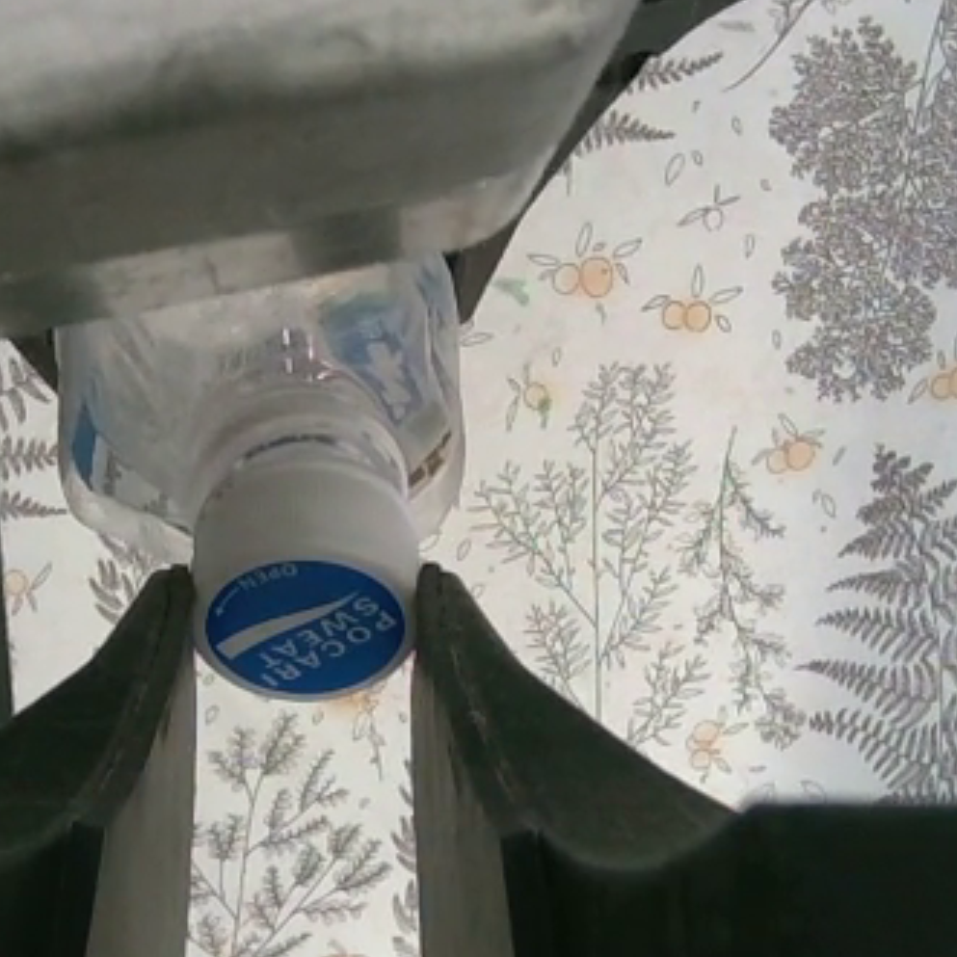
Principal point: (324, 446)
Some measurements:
**Compute the position of the Pocari Sweat bottle relative to the camera in centimeters. Axis convention: x right, y forward, z up.**
(-0.7, 15.0, 0.1)

